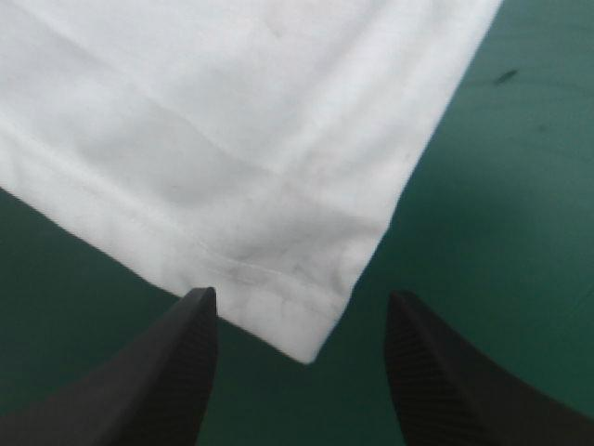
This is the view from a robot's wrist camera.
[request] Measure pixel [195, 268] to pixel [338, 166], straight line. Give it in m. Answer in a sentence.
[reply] In the real scene, pixel [195, 268] and pixel [338, 166] are separated by 0.060 metres, point to point.
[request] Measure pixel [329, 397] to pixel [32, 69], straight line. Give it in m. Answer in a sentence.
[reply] In the real scene, pixel [329, 397] and pixel [32, 69] are separated by 0.147 metres, point to point.
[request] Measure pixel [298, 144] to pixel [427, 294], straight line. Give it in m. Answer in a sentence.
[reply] In the real scene, pixel [298, 144] and pixel [427, 294] are separated by 0.063 metres, point to point.
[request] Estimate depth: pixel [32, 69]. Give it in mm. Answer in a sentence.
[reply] Seen from the camera, pixel [32, 69] lies at a depth of 144 millimetres.
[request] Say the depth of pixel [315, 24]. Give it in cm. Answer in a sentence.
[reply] From the lens, pixel [315, 24] is about 12.9 centimetres away.
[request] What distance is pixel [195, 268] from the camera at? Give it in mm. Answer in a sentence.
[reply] In this image, the depth of pixel [195, 268] is roughly 155 millimetres.
